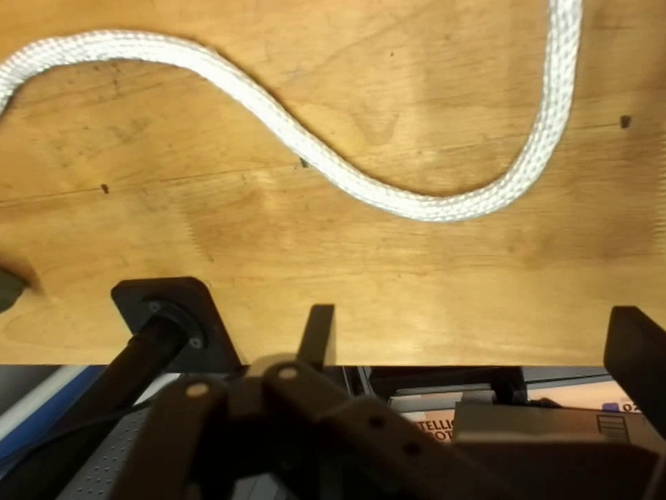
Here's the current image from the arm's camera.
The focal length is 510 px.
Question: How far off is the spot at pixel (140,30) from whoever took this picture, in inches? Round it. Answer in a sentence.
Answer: In camera coordinates, the spot at pixel (140,30) has a depth of 11 in.

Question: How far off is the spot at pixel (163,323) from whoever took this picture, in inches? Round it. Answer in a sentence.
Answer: In camera coordinates, the spot at pixel (163,323) has a depth of 14 in.

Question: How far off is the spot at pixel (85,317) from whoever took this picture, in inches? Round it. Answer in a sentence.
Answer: In camera coordinates, the spot at pixel (85,317) has a depth of 16 in.

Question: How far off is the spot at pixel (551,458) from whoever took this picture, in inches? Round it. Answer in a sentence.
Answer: In camera coordinates, the spot at pixel (551,458) has a depth of 3 in.

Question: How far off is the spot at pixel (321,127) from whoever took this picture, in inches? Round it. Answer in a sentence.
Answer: In camera coordinates, the spot at pixel (321,127) has a depth of 11 in.

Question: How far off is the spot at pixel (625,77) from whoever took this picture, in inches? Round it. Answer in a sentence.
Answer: In camera coordinates, the spot at pixel (625,77) has a depth of 8 in.

